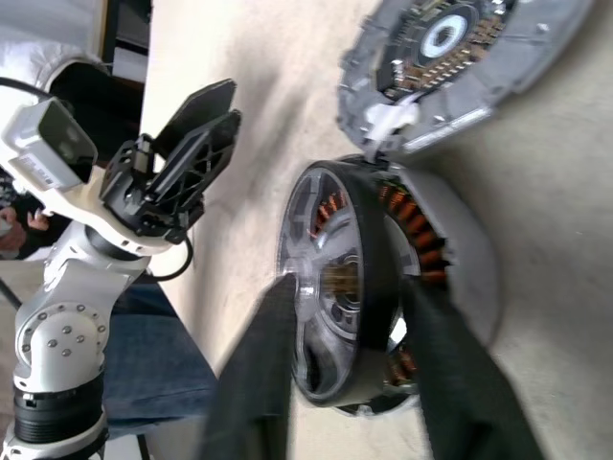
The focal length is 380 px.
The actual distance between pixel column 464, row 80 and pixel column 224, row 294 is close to 0.235 metres.
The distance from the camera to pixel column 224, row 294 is 0.297 metres.
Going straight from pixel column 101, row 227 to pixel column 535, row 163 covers 0.217 metres.
